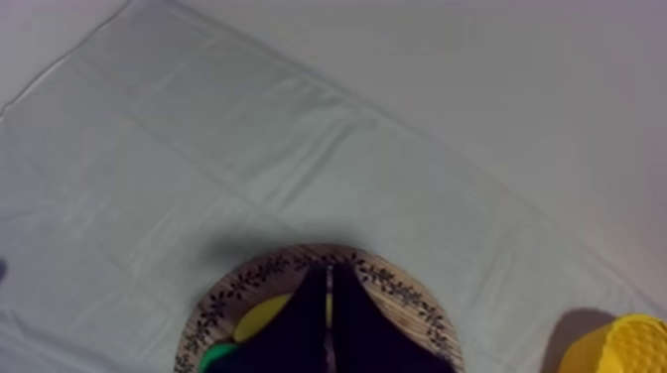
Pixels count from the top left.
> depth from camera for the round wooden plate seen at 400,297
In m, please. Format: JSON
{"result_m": 0.402}
